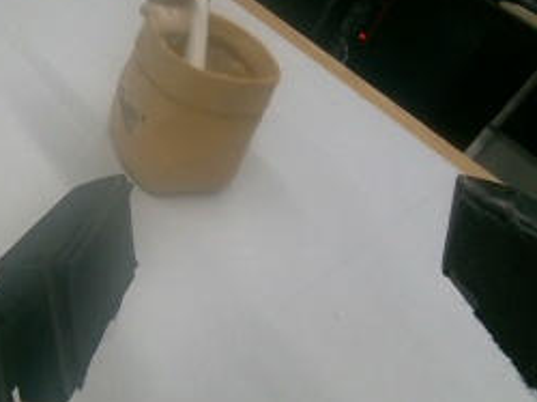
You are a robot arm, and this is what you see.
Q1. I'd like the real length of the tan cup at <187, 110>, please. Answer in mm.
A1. 104

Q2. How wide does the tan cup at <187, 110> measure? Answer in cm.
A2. 7.4

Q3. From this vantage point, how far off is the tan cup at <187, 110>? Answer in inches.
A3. 8.4

